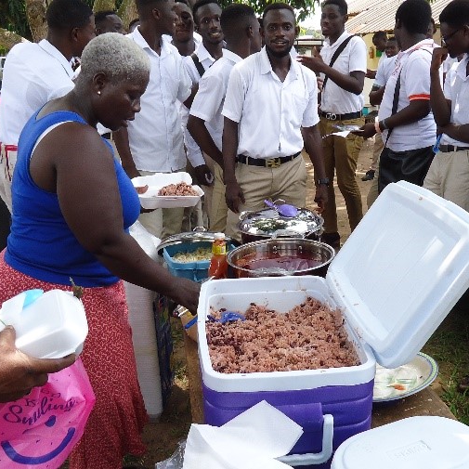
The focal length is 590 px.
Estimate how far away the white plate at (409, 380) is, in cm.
194.2
